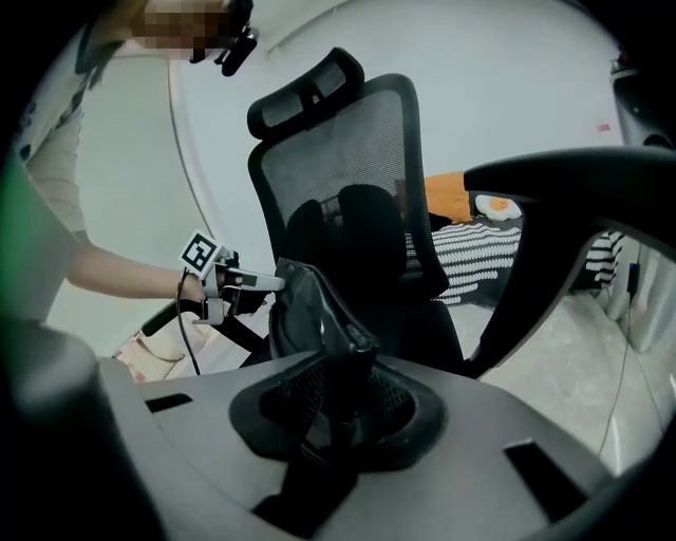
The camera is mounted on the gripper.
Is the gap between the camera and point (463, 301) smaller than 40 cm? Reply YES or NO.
NO
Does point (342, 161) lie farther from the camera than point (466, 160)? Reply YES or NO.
NO
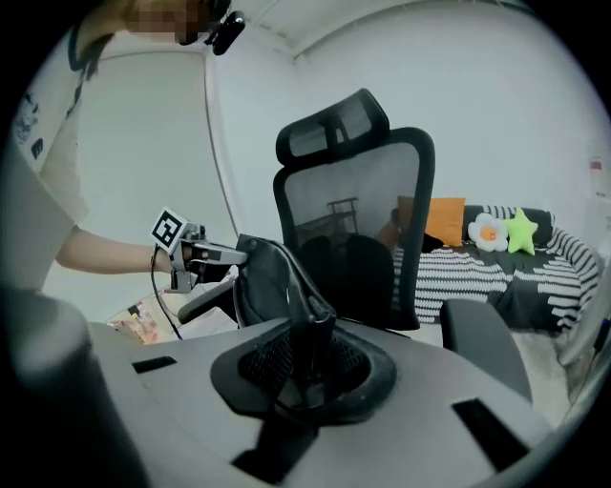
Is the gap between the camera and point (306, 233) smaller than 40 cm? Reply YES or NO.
NO
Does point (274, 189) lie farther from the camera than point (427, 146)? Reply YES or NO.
YES
